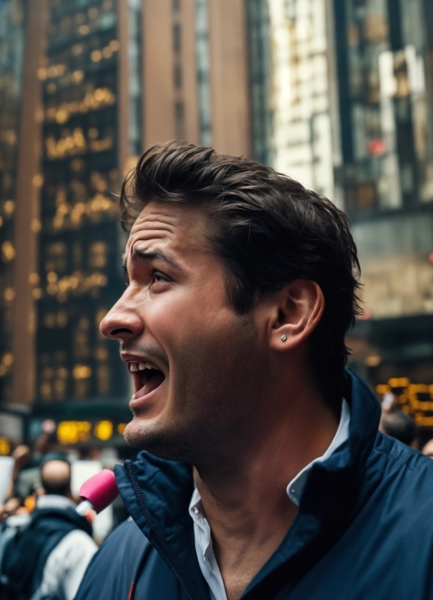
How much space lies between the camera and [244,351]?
4.97 ft

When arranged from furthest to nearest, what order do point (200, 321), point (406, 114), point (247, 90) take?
1. point (247, 90)
2. point (406, 114)
3. point (200, 321)

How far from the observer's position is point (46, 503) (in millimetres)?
3669

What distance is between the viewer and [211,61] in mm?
34937

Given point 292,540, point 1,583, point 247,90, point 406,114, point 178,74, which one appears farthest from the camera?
point 178,74

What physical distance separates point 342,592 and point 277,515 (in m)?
0.28

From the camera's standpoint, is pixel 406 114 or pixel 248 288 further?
pixel 406 114

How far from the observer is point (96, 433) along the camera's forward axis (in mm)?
35405

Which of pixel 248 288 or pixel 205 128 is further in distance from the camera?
pixel 205 128

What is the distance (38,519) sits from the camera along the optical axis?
11.1 ft

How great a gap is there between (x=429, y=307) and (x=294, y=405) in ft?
69.7

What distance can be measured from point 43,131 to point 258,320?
46.3 meters

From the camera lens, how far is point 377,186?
2295 centimetres

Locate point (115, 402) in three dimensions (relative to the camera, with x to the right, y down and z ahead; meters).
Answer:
(-5.75, 5.79, 36.88)

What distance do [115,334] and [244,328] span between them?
0.31 meters

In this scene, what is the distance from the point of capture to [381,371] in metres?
21.4

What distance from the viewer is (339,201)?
2359cm

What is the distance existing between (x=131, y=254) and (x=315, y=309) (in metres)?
0.50

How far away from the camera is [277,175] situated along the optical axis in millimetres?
1679

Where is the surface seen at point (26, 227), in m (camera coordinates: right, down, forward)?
(-12.52, -4.77, 42.85)

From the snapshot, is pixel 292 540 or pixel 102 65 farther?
pixel 102 65

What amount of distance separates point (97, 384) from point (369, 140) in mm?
23645

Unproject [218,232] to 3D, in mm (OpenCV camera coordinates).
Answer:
(5, -164, 1589)
